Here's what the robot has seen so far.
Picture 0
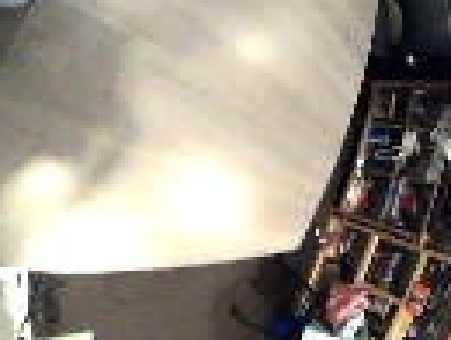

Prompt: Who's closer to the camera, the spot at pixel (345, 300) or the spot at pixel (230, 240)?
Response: the spot at pixel (230, 240)

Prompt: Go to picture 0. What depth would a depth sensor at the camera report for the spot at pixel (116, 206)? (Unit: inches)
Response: 12.6 inches

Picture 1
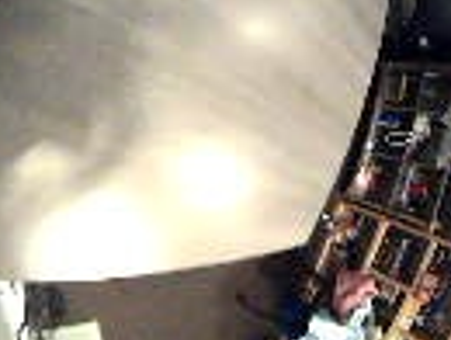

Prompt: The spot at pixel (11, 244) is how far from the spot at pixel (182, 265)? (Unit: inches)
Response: 8.9 inches

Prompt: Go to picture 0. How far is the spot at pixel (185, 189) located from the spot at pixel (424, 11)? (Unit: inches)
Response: 62.3 inches

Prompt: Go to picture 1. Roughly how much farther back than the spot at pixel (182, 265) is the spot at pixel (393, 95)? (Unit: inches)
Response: 57.4 inches

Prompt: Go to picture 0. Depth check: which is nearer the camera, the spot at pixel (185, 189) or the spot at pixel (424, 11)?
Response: the spot at pixel (185, 189)

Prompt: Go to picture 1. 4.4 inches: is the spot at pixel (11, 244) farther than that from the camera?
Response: yes

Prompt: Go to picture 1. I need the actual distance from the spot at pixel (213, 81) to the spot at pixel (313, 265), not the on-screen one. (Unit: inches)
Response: 77.8 inches

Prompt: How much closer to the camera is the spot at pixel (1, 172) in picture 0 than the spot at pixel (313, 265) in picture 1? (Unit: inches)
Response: 67.1 inches

